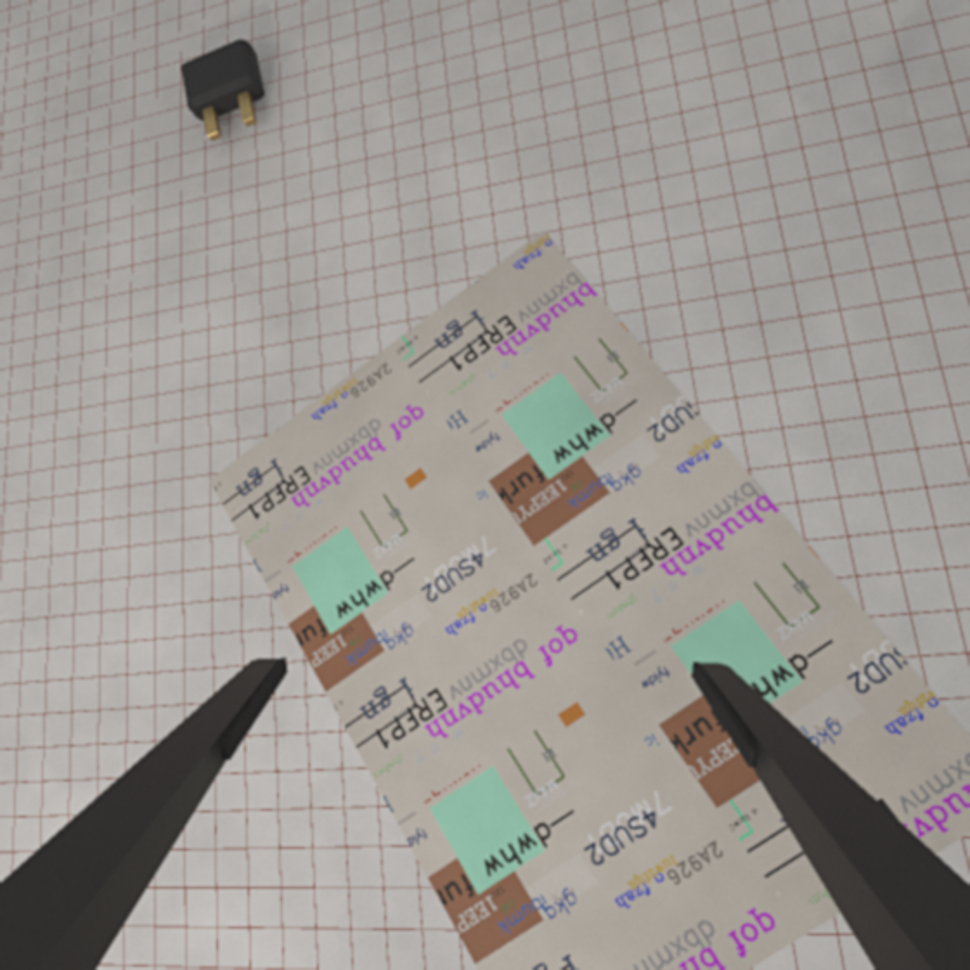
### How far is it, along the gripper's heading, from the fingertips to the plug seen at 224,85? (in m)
Around 0.211 metres to go.

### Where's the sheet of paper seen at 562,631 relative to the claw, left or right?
Pretty sure it's right.

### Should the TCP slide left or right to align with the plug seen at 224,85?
Going by the photo, left.

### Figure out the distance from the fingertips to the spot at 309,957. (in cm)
That's about 20.3 centimetres.

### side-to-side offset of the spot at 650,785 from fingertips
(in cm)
About 6.5 centimetres to the right.

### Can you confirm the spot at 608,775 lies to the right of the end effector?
yes

